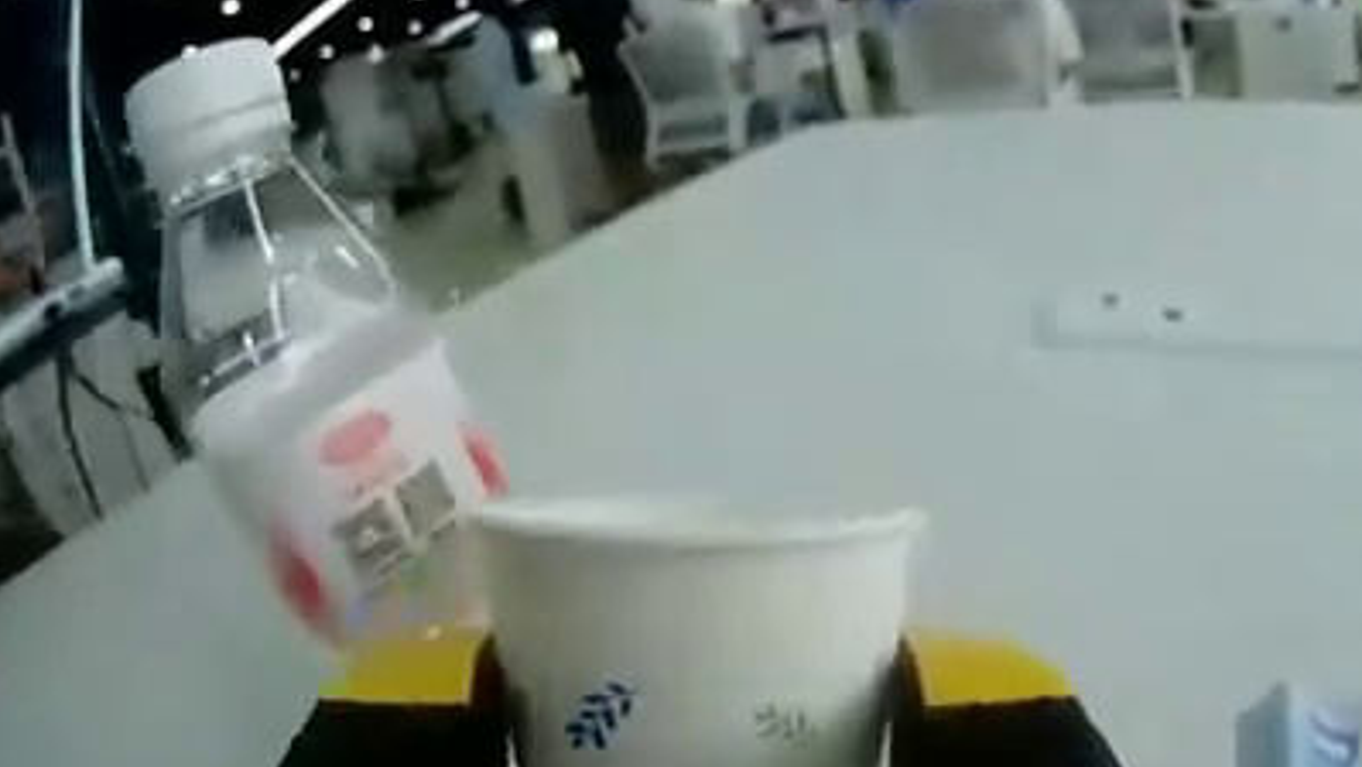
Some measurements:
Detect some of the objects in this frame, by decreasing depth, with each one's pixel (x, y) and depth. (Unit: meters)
1. white office chair: [692, 101]; 2.775 m
2. clear plastic bottle: [316, 395]; 0.111 m

